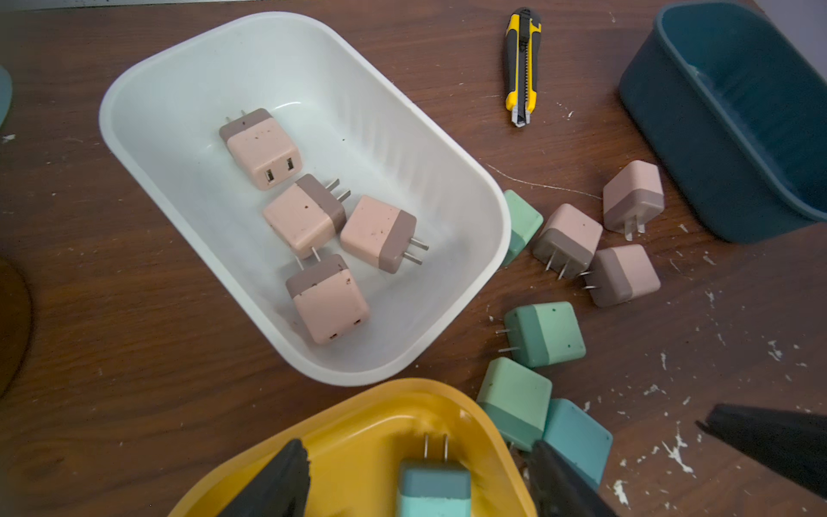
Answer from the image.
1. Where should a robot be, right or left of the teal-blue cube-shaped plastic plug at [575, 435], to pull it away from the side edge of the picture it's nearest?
left
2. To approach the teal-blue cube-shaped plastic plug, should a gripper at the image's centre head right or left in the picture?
right
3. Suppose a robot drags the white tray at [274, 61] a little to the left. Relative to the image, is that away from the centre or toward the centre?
away from the centre
